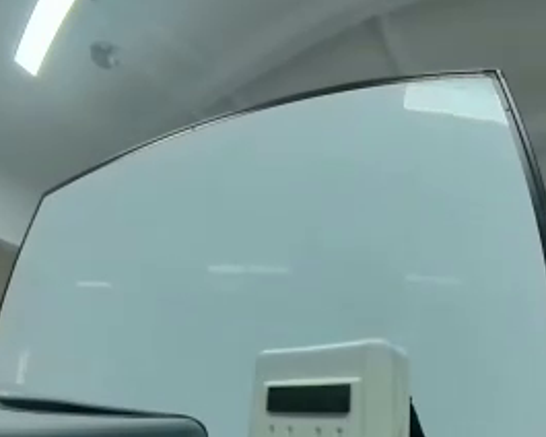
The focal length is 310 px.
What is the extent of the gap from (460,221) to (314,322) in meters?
0.220

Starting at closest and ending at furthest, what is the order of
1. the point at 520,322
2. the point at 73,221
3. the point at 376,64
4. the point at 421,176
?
the point at 520,322
the point at 421,176
the point at 73,221
the point at 376,64

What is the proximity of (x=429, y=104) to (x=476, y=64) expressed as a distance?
2788mm

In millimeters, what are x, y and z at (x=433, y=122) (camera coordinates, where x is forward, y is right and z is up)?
(448, 235, 157)

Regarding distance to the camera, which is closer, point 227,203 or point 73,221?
point 227,203

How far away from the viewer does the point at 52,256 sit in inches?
29.65

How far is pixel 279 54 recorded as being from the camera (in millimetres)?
2853

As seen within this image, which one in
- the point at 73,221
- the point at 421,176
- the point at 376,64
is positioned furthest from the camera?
the point at 376,64

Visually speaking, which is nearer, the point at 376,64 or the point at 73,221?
the point at 73,221

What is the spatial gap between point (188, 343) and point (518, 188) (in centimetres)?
49.4

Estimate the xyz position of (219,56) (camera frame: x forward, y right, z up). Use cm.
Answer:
(292.2, -50.5, 149.3)

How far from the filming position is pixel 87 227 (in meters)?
0.724

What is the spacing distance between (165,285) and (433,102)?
520mm

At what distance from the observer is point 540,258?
27.7cm

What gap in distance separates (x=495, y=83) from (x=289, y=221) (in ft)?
1.349

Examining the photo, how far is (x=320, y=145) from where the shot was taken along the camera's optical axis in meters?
0.516

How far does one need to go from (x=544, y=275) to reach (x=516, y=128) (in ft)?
0.767

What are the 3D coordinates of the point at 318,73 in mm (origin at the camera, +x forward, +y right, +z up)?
(2996, 392, 1392)

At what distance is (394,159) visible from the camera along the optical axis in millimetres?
438

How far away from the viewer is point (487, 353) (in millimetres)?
251

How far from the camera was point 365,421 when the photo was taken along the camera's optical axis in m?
0.075

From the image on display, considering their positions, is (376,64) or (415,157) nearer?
(415,157)

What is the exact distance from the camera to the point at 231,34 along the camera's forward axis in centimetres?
274.2
